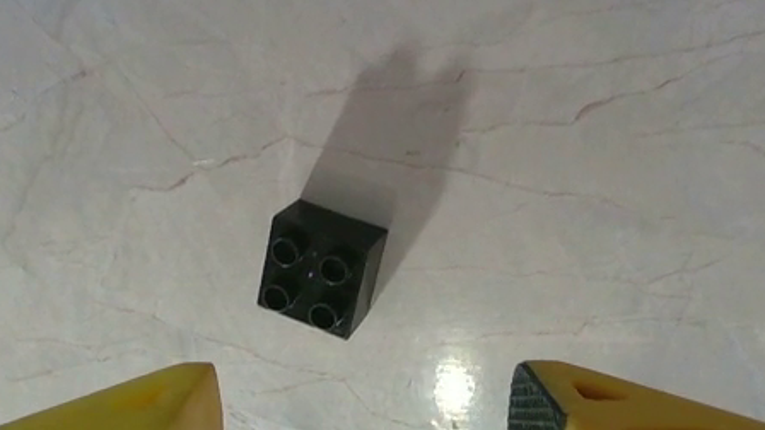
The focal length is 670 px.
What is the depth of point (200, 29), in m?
0.223
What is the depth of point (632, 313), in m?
0.193
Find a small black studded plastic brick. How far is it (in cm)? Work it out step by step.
Pixel: (323, 255)
Endpoints: (300, 321), (338, 213)
Size in pixels = sqrt((338 - 300)**2 + (321 - 213)**2) = 114 px
Physical size ~ 3.5 cm
Distance from the camera = focal length * physical size / size in pixels = 670 * 3.5 / 114 = 20.6 cm
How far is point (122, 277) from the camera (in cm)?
25.6
